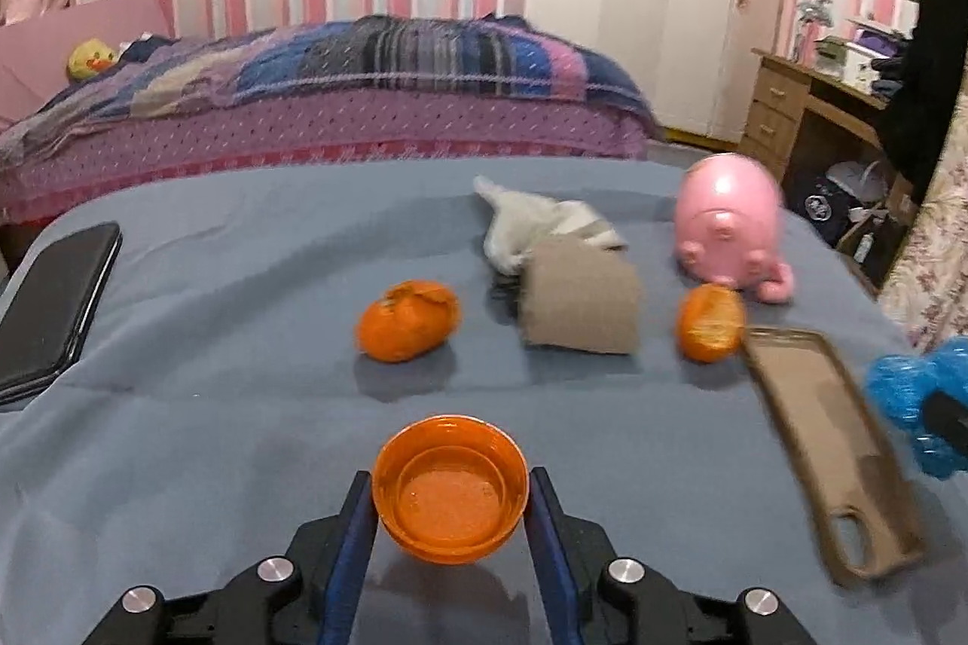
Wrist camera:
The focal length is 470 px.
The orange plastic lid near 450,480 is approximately 3.8 cm in width.
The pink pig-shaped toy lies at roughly 22.4 cm from the camera.
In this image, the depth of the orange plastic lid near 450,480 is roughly 11.8 cm.
